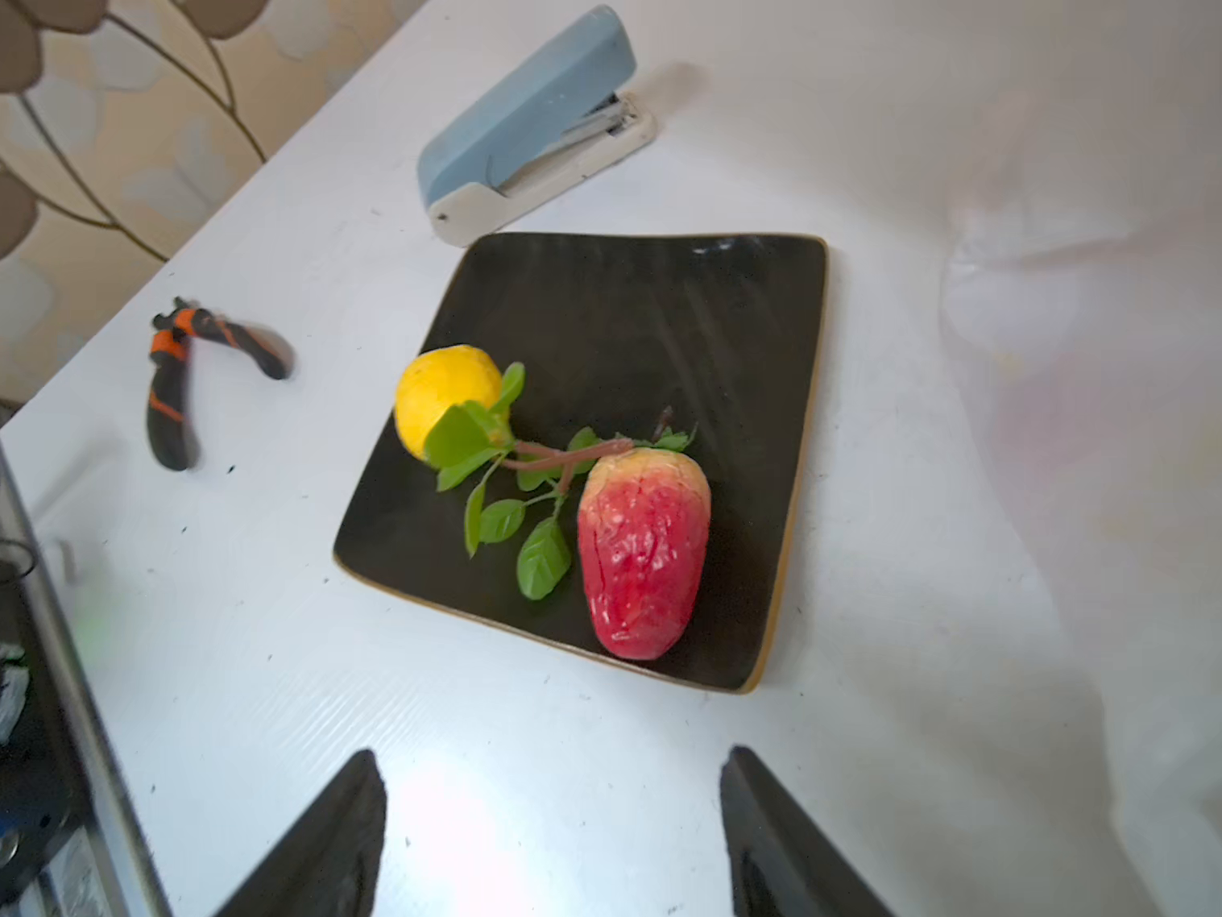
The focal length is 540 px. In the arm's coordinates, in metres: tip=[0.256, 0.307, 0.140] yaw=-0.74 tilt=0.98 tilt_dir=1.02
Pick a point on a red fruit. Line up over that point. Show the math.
Red fruit: pixel (644, 512)
Where the gripper would land: (639, 776)
Error right in the image ≈ 0.016 m
Error up in the image ≈ 0.078 m
Image right, in the arm's axes = (cos(yaw), sin(yaw)) = (cos(-0.74), sin(-0.74)) = (0.738, -0.674)
Image up, in the arm's axes = (-sin(yaw), cos(yaw)) = (0.674, 0.738)
Move = error right × image right + error up × image up = 0.016 × (0.738, -0.674) + 0.078 × (0.674, 0.738) = (0.064, 0.047) m
Target = tip + move = (0.256, 0.307) + (0.064, 0.047) = (0.320, 0.354) m
Distance to move = √(0.064² + 0.047²) = 0.079 m
Lined up before the move (within 0.02 m)? 0.079 ≥ 0.02, so no
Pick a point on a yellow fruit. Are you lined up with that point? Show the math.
Yellow fruit: pixel (450, 374)
Where the gripper would land: (639, 776)
Error right in the image ≈ -0.062 m
Error up in the image ≈ 0.148 m
Image right, in the arm's axes = (cos(yaw), sin(yaw)) = (cos(-0.74), sin(-0.74)) = (0.738, -0.674)
Image up, in the arm's axes = (-sin(yaw), cos(yaw)) = (0.674, 0.738)
Move = error right × image right + error up × image up = -0.062 × (0.738, -0.674) + 0.148 × (0.674, 0.738) = (0.054, 0.151) m
Target = tip + move = (0.256, 0.307) + (0.054, 0.151) = (0.310, 0.458) m
Distance to move = √(0.054² + 0.151²) = 0.160 m
Lined up (within 0.02 m)? 0.160 ≥ 0.02, so no
